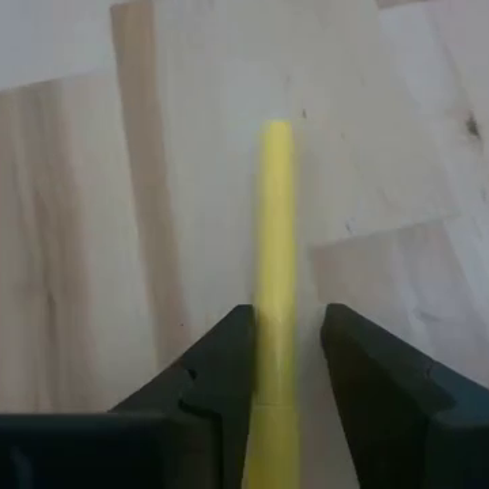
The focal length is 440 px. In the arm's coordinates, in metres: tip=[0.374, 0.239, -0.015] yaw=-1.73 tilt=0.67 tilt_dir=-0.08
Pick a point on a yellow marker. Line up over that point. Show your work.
Yellow marker: pixel (276, 238)
Where the gripper would land: (294, 322)
Error right in the image ≈ -0.004 m
Error up in the image ≈ 0.022 m
Image right, in the arm's axes = (cos(yaw), sin(yaw)) = (cos(-1.73), sin(-1.73)) = (-0.159, -0.987)
Image up, in the arm's axes = (-sin(yaw), cos(yaw)) = (0.987, -0.159)
Move = error right × image right + error up × image up = -0.004 × (-0.159, -0.987) + 0.022 × (0.987, -0.159) = (0.022, 0.000) m
Goal = tip + move = (0.374, 0.239) + (0.022, 0.000) = (0.396, 0.239) m
Length of the move = √(0.022² + 0.000²) = 0.022 m
Lined up before the move (within 0.02 m)? 0.022 ≥ 0.02, so no
